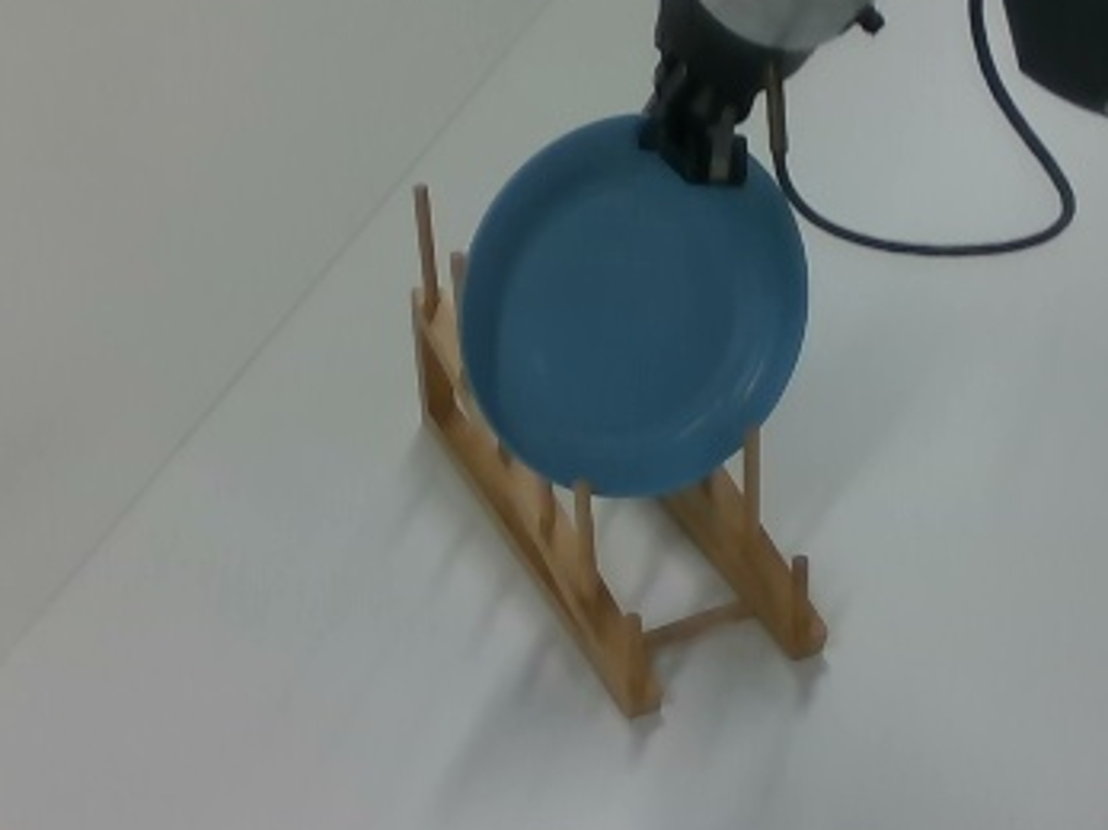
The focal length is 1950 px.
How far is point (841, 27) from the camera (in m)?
0.80
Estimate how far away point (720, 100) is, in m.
0.87
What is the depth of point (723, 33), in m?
0.82
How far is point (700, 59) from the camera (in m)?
0.85
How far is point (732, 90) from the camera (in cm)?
86.2
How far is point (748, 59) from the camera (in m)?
0.83
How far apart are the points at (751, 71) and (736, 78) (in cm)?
1.0
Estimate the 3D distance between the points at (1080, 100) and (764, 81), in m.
0.17
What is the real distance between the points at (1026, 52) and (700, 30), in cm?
14.8
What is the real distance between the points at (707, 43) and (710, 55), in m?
0.007
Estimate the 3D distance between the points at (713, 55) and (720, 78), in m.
0.02
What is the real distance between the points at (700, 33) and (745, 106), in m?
0.05
